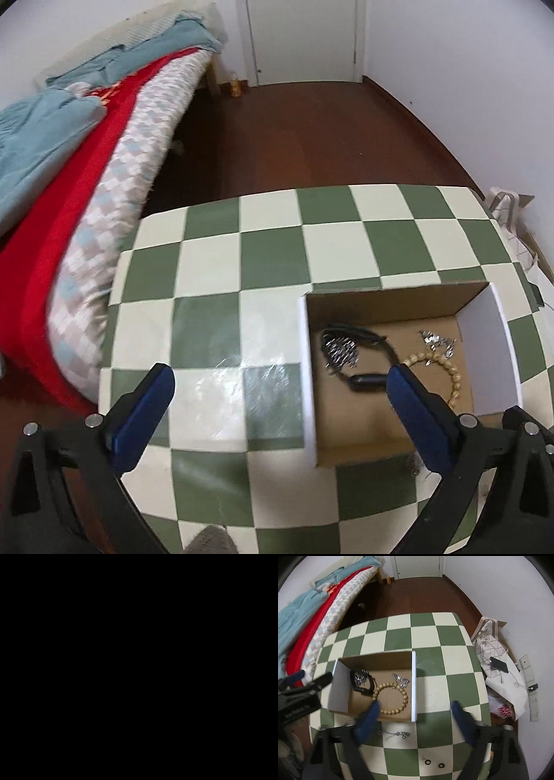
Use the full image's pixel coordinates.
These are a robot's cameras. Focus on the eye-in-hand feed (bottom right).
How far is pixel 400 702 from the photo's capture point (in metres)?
0.218

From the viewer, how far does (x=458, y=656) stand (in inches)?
9.87

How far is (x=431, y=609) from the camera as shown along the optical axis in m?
0.954

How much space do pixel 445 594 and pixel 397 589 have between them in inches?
27.81

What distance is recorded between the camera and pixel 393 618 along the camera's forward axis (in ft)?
1.035

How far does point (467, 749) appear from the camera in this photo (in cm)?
16.8

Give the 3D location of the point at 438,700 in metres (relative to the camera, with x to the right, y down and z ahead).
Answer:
(0.048, 0.058, 0.216)

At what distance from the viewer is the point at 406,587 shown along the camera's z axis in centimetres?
121.5

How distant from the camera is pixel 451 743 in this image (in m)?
0.179

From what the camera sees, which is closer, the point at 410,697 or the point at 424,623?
the point at 410,697

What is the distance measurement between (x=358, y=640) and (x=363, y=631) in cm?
3.9

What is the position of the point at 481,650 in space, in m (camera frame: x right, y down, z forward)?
(0.385, -0.132, 0.526)

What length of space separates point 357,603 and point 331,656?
141.9cm

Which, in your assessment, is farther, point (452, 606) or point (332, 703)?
point (452, 606)

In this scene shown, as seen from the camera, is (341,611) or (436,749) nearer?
(436,749)

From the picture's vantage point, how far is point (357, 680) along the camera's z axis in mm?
234

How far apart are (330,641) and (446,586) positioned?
1765 mm
